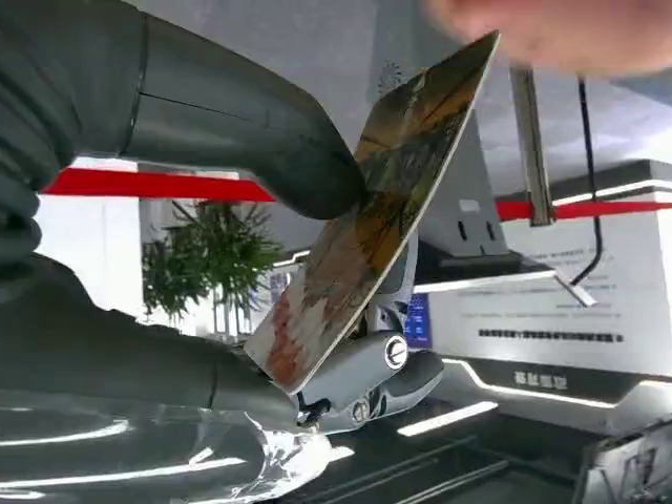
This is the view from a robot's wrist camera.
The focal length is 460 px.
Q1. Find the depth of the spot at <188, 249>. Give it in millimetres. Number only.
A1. 2780

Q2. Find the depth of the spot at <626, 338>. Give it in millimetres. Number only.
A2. 4344

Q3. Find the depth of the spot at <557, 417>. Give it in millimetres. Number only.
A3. 4656

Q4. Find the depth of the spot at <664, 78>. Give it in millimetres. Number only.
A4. 2504

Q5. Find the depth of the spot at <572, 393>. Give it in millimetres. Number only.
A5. 4650

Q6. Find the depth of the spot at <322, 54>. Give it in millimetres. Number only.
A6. 1998

